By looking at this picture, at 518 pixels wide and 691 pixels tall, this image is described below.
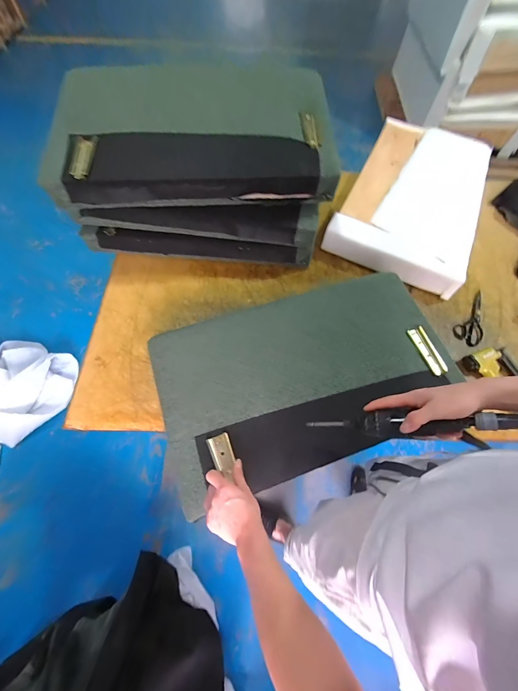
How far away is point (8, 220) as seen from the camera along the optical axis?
78.15 inches

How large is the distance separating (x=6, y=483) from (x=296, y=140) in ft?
5.985

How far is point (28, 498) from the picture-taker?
4.215 feet

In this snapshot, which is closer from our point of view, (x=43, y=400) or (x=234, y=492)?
(x=234, y=492)

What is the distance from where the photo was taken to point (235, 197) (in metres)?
0.750

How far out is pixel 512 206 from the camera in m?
1.102

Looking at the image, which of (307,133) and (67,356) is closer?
(307,133)

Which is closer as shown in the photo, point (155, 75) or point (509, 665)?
point (509, 665)

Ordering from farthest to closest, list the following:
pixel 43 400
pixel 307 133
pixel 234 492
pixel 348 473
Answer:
pixel 43 400, pixel 348 473, pixel 307 133, pixel 234 492

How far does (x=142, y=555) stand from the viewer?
111.8cm

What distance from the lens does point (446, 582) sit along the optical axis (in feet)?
0.989

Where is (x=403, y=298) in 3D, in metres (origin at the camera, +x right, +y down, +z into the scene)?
(0.412, -0.135, 0.811)

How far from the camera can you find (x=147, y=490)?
4.268 feet

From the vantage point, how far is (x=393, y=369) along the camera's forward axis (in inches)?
28.13

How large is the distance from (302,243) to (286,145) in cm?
24.6

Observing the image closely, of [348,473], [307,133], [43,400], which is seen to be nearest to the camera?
[307,133]

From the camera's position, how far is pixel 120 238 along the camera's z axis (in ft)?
2.972

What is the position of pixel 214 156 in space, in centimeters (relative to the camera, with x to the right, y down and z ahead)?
(-12.1, -50.9, 76.6)

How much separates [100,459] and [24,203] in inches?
74.71

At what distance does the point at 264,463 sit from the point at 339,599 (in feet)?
0.825

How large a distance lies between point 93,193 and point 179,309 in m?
0.361

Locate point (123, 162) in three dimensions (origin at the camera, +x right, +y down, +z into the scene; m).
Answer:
(-0.366, -0.493, 0.763)

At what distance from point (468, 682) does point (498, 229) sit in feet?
4.439
